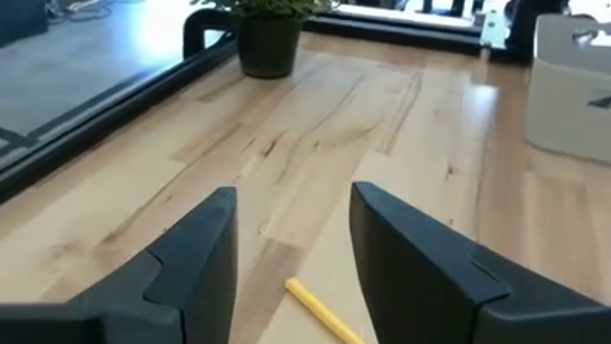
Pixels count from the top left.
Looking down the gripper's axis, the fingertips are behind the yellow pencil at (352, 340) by 119 millimeters.
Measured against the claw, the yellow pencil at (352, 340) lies right.
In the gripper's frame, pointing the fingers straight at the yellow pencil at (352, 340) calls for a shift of 48 millimeters right and 151 millimeters down.
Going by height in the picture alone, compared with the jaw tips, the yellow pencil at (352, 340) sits lower.
